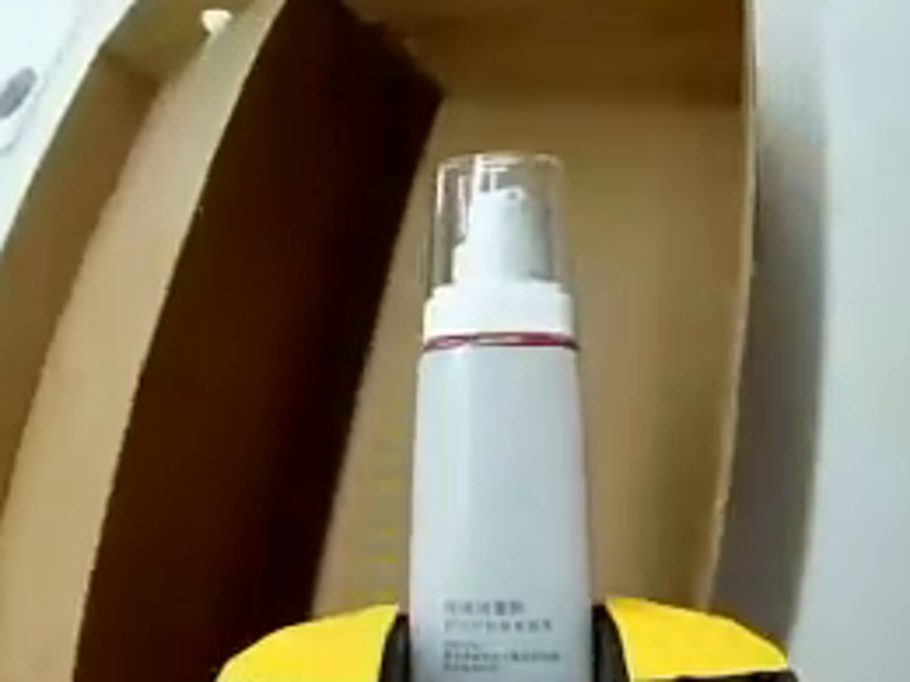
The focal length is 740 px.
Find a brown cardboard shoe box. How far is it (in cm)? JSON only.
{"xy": [173, 449], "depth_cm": 19.5}
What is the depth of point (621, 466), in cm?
23.5
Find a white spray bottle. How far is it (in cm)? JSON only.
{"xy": [498, 491], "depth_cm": 10.6}
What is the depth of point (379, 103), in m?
0.288
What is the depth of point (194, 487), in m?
0.203
